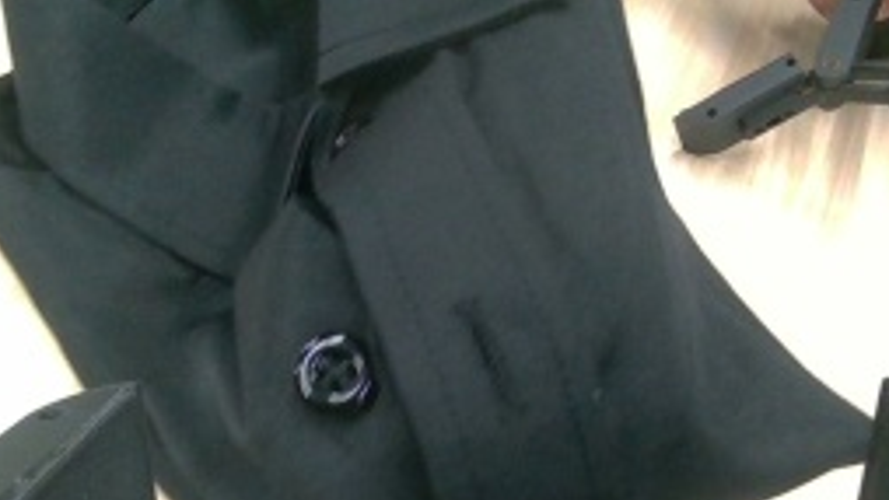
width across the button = 0.01 m.
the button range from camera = 0.10 m.
